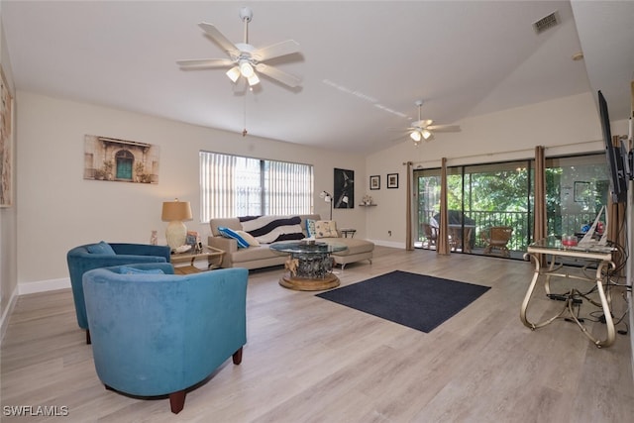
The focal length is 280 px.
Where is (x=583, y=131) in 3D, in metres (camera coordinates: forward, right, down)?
(4.86, 4.63, -1.39)

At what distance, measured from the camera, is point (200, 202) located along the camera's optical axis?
16.4 feet

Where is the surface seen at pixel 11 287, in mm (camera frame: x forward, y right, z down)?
(3027, -3301, 824)

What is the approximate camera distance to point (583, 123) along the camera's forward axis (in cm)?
486

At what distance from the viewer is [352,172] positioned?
25.4 feet

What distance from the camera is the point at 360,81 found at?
4.16 meters

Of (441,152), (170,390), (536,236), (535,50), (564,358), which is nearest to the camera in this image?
(170,390)

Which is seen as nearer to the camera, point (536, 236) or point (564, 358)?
point (564, 358)

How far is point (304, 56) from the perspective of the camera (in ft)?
11.1

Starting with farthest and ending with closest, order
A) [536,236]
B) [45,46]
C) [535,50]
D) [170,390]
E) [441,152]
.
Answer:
[441,152] > [536,236] > [535,50] > [45,46] > [170,390]

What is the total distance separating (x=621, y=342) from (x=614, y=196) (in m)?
1.23

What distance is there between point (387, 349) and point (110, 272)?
196cm

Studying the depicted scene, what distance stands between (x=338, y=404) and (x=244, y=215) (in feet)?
14.7

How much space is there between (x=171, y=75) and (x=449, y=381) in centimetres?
416

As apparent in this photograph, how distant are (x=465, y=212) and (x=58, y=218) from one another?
7301 millimetres

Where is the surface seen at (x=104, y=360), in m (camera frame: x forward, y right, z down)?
(1.55, -1.18, 0.82)

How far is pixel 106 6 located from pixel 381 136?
5.38m

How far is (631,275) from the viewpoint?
8.32 feet

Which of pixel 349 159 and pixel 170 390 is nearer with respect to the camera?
pixel 170 390

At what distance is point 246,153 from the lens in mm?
5590

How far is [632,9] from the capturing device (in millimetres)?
1741

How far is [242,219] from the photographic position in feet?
17.3

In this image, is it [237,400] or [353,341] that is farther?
[353,341]
